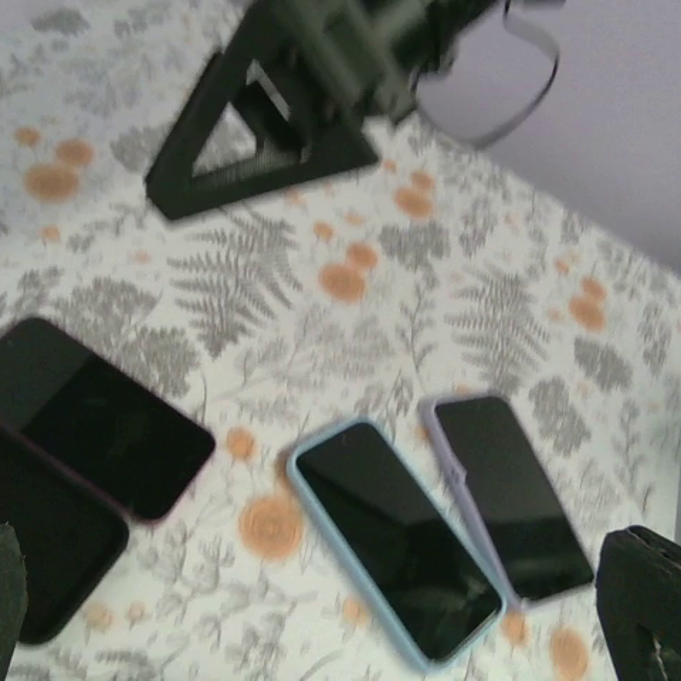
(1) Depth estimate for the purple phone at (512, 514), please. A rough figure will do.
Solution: 41 cm
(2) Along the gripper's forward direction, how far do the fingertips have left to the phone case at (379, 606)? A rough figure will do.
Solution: 18 cm
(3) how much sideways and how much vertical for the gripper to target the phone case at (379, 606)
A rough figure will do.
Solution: 4 cm right / 22 cm down
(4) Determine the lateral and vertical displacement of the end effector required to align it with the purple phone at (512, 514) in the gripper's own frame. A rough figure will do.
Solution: 14 cm right / 21 cm down
